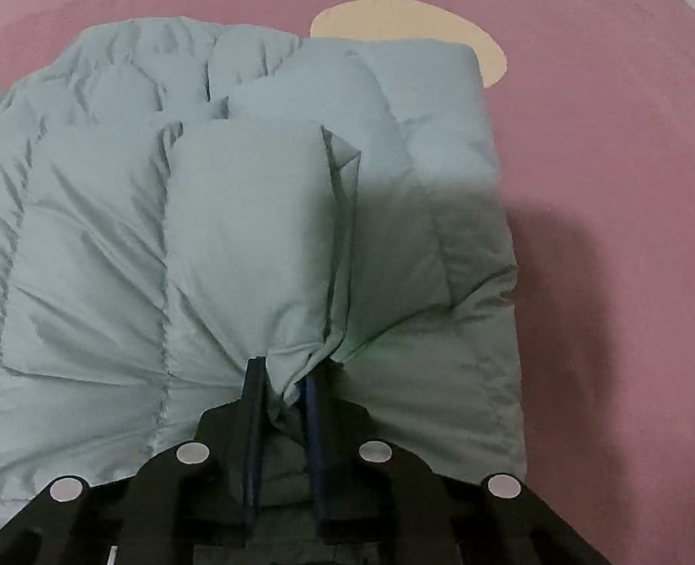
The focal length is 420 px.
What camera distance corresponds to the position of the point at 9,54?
0.724 ft

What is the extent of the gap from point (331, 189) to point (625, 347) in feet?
0.397

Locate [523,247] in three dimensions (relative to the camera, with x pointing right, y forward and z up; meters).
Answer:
(0.067, 0.149, 0.013)

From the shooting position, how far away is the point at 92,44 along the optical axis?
6.84 inches

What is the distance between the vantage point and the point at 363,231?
128mm

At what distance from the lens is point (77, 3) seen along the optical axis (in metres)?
0.250

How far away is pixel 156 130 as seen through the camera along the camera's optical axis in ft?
0.469

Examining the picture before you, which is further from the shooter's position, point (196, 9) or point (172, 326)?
point (196, 9)

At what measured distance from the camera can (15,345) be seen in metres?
0.105

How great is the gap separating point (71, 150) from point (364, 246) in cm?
12.3

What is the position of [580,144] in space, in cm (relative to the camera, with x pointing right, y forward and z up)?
(11.7, 17.7, 6.6)

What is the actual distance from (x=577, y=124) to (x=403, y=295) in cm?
14.7

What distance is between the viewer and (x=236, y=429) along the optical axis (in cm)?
8.2

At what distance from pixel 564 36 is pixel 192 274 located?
0.928 feet

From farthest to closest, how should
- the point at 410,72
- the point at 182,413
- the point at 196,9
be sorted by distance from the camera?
the point at 196,9 > the point at 410,72 > the point at 182,413

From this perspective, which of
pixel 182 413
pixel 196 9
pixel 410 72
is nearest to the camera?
pixel 182 413

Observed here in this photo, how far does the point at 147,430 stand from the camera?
0.332ft

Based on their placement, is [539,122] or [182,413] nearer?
[182,413]

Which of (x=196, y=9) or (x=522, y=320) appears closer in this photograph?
(x=522, y=320)

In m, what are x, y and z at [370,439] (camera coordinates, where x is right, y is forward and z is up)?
(0.005, 0.086, -0.034)

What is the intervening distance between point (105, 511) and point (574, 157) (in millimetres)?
213

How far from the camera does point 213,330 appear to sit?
0.114 m

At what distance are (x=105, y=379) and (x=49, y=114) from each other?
13.9 centimetres
